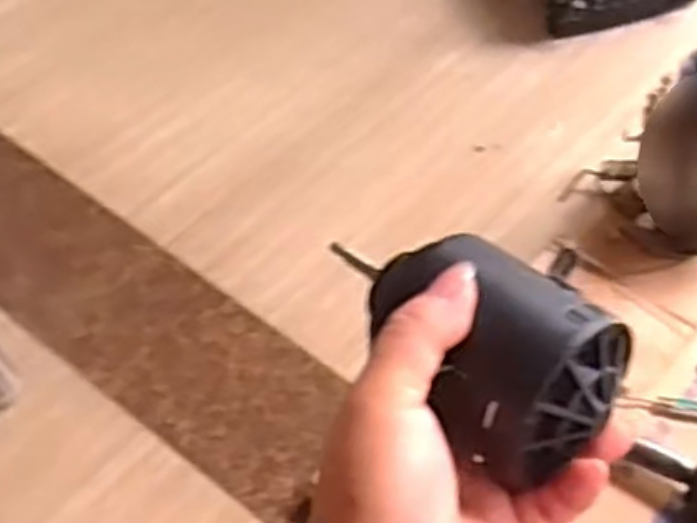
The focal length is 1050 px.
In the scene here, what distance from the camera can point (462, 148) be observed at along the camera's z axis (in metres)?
1.204

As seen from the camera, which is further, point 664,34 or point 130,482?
point 664,34

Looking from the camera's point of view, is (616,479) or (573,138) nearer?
(616,479)

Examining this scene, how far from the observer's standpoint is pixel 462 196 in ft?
3.783

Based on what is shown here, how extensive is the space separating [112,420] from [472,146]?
485 millimetres

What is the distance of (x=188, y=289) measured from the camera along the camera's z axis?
110.1 cm

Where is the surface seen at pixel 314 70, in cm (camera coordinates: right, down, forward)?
(-3.9, -23.5, 132.3)

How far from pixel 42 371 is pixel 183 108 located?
38.4 cm

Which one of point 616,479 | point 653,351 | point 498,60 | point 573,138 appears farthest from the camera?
point 498,60

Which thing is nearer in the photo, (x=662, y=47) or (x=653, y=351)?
(x=653, y=351)

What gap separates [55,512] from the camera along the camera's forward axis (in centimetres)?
98.0

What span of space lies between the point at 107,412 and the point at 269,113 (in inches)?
16.47

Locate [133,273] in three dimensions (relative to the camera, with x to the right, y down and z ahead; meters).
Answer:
(-0.214, 0.012, 1.121)

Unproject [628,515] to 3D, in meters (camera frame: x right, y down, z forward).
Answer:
(0.242, 0.221, 0.886)

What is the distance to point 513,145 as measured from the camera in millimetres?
1192

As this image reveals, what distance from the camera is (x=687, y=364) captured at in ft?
3.228

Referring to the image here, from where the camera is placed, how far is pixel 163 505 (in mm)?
965

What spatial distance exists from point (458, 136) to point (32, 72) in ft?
1.788

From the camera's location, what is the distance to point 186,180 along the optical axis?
48.15 inches

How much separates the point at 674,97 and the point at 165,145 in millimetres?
587

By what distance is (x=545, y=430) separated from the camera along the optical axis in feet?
1.201

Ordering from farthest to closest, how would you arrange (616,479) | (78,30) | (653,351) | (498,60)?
(78,30) → (498,60) → (653,351) → (616,479)

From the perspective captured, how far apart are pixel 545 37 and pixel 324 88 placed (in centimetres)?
28.5
